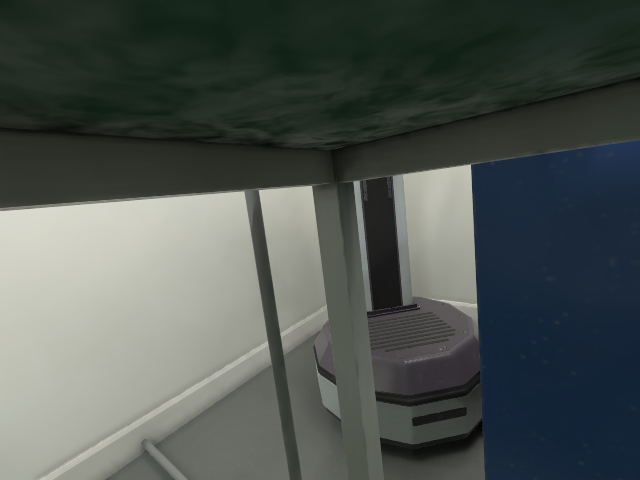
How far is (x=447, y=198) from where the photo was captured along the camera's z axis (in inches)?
53.73

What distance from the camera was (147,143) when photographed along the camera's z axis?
19.3 cm

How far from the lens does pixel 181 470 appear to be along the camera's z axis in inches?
31.45

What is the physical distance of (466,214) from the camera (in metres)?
1.329

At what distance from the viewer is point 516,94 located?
204mm

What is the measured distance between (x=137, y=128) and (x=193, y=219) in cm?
89.5

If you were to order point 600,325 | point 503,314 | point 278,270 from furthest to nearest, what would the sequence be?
point 278,270, point 503,314, point 600,325

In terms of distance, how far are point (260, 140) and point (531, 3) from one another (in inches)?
7.75

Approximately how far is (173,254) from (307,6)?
3.275 ft

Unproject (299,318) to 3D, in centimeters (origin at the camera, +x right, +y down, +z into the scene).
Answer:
(-9.8, 37.6, 142.4)

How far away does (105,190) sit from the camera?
0.575ft

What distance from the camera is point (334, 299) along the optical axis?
0.391 metres

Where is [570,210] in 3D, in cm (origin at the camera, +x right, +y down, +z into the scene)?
(27.3, -3.2, 32.4)

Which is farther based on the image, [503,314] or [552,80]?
[503,314]

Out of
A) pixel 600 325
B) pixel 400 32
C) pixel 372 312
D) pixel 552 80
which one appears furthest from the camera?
pixel 372 312

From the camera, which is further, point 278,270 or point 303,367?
point 278,270

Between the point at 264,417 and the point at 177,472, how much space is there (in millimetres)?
276

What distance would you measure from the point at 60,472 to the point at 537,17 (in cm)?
114.8

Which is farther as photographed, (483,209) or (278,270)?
(278,270)

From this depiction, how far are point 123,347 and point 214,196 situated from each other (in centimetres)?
54.5

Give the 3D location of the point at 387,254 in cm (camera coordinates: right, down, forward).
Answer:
(22.6, 4.9, 99.7)

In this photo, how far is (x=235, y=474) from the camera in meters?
0.767

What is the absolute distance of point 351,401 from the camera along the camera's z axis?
0.408 meters
